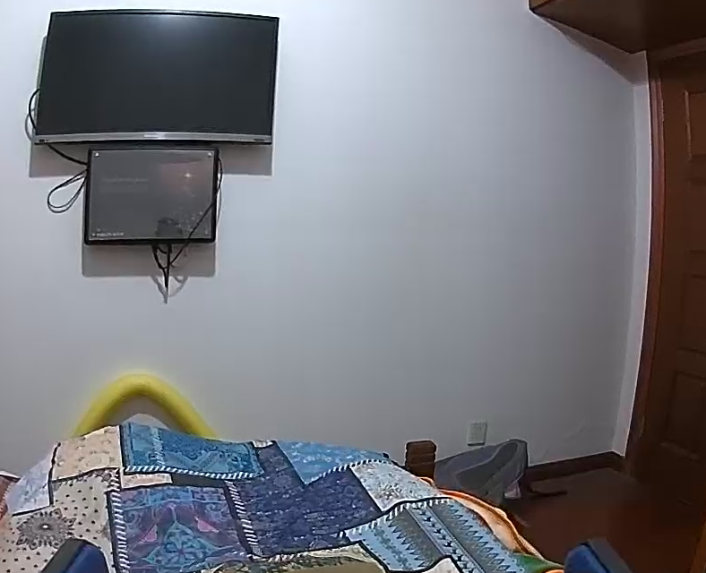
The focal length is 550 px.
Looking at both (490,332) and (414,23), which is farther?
(490,332)

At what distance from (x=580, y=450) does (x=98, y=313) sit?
2104 millimetres

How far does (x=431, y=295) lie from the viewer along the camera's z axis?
1.959 metres

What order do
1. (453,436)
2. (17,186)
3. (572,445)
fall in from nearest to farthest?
(17,186) < (453,436) < (572,445)

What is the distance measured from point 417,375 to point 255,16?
53.40 inches

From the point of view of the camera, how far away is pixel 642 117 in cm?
228.1

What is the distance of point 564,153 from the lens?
2.155 m

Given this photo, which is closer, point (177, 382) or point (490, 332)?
point (177, 382)

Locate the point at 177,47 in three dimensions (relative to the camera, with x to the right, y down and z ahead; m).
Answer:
(-0.516, -0.751, 1.514)

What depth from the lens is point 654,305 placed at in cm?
223.7

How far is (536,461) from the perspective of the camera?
2.232 m

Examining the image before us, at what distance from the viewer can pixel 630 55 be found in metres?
2.292

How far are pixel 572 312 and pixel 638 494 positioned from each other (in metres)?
0.865

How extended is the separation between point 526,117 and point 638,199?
2.401ft

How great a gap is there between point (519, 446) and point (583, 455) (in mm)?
663

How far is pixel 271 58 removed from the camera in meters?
1.627

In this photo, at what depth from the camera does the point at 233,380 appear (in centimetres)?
171.3

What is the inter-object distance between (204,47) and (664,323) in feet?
6.928

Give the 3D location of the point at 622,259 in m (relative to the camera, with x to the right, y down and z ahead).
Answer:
(1.228, -0.167, 2.321)

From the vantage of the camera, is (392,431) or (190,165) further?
(392,431)

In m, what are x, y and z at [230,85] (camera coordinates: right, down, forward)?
(-0.362, -0.627, 1.584)

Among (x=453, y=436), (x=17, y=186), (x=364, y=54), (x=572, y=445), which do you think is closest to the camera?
(x=17, y=186)

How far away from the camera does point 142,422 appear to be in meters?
1.591
